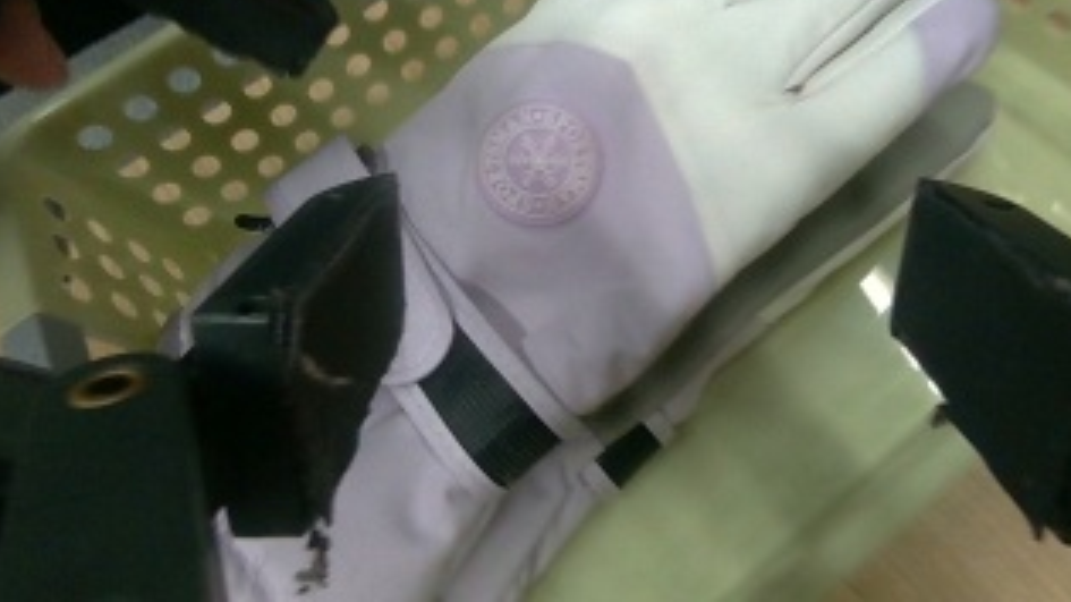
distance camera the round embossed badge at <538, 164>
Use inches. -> 7.0 inches
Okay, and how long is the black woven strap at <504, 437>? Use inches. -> 1.1 inches
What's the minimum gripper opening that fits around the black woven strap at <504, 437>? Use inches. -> 0.6 inches
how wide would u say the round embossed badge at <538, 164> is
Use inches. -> 1.1 inches
